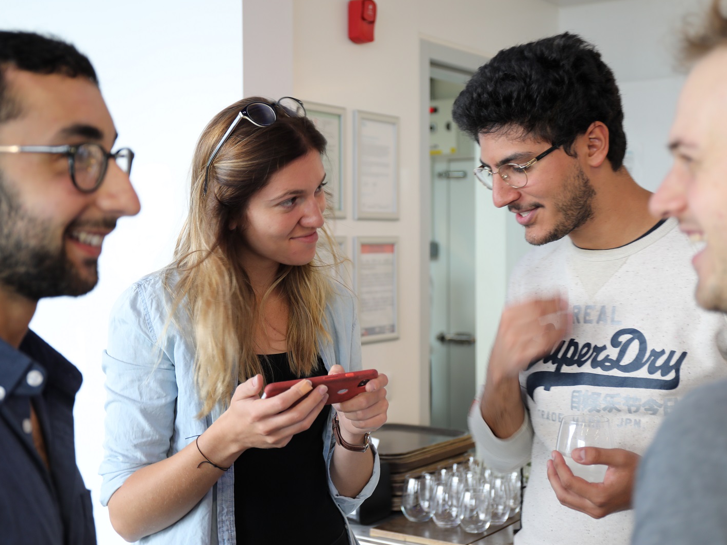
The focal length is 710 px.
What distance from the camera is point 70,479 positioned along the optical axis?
36.9 inches

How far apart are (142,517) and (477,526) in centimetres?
124

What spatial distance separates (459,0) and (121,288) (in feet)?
7.69

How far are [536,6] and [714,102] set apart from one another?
410 cm

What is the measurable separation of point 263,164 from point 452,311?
4.26 meters

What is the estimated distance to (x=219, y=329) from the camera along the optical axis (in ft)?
5.03

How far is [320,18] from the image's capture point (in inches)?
117

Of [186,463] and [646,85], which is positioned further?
[646,85]

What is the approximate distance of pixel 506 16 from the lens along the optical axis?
4239 millimetres

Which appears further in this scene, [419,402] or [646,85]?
[646,85]

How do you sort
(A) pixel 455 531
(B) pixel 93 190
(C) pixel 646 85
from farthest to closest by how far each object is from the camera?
1. (C) pixel 646 85
2. (A) pixel 455 531
3. (B) pixel 93 190

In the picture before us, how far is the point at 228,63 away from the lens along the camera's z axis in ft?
8.14

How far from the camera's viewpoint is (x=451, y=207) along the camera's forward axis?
5.76 m

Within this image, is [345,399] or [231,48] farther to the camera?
[231,48]

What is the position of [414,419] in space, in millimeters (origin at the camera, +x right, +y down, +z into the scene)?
(254, 733, 3555)

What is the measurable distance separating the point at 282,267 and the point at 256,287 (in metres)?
0.10

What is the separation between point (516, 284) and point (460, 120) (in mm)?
416

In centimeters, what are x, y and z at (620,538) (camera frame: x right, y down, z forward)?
(51, 53, 143)

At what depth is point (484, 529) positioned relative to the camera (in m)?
2.31

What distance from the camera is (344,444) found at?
1605mm

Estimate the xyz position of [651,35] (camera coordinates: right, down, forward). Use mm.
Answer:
(1805, -1490, 4488)

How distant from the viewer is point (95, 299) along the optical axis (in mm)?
2977

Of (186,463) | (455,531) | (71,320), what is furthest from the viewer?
(71,320)
